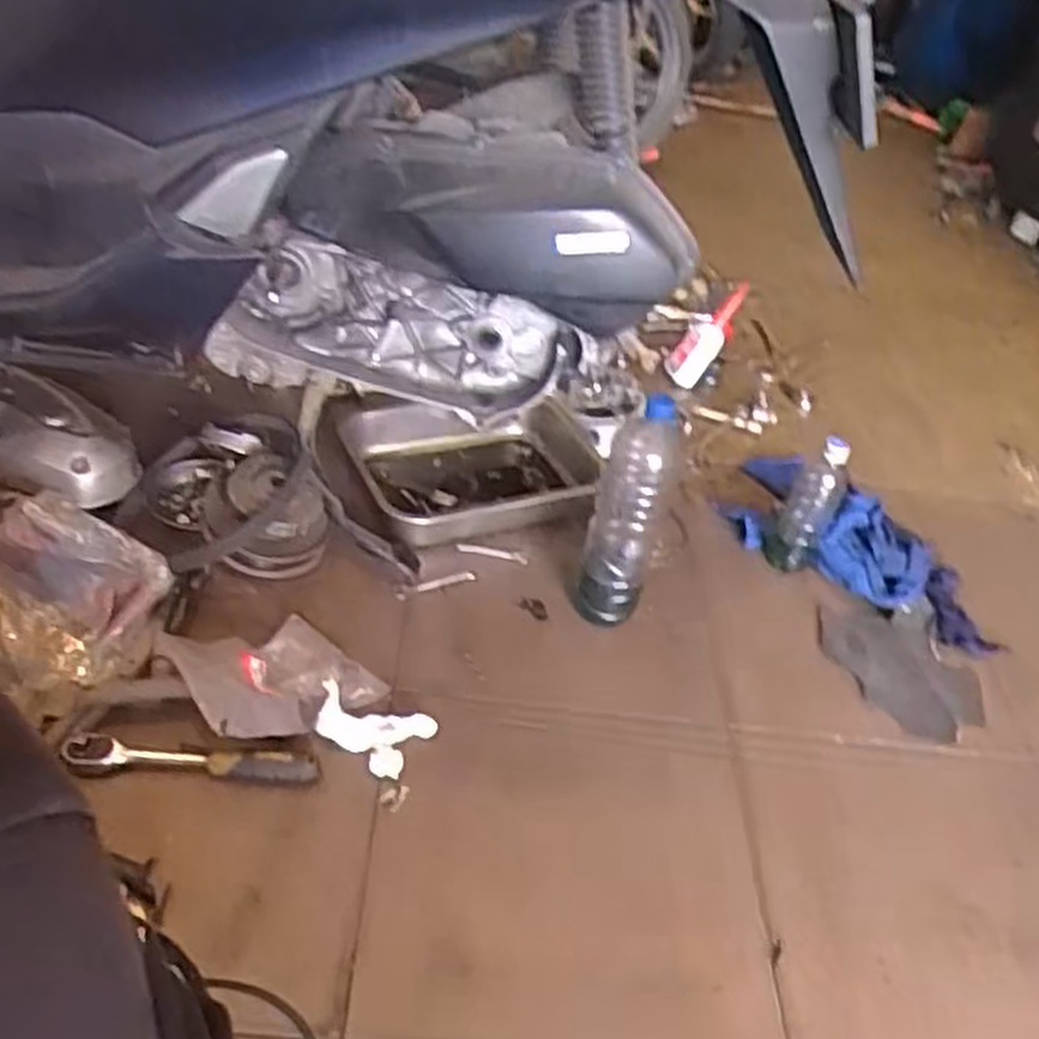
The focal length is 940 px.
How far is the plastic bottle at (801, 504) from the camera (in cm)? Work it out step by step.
Edge pixels: (847, 443), (772, 565)
Actual size: about 19.9 cm
Size in pixels = sqrt((847 - 772)^2 + (565 - 443)^2) = 143 px
Depth = focal length * actual size / size in pixels = 940 * 19.9 / 143 = 130.8 cm
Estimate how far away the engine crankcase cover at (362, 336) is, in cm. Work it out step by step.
Edge pixels: (236, 295), (548, 387)
Actual size: about 39.0 cm
Size in pixels = sqrt((548 - 236)^2 + (387 - 295)^2) = 325 px
Depth = focal length * actual size / size in pixels = 940 * 39.0 / 325 = 112.8 cm
